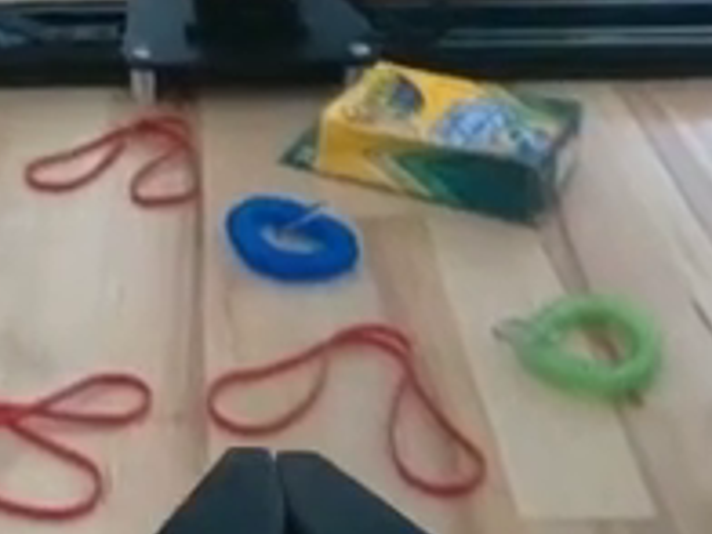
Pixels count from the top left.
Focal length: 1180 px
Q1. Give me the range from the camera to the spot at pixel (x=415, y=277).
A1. 46.8 centimeters.

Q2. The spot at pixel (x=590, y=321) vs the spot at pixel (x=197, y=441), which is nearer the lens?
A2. The spot at pixel (x=197, y=441).

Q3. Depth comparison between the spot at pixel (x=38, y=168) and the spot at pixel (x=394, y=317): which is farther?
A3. The spot at pixel (x=38, y=168).

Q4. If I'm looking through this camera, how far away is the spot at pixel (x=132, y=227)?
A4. 48.6 centimeters.

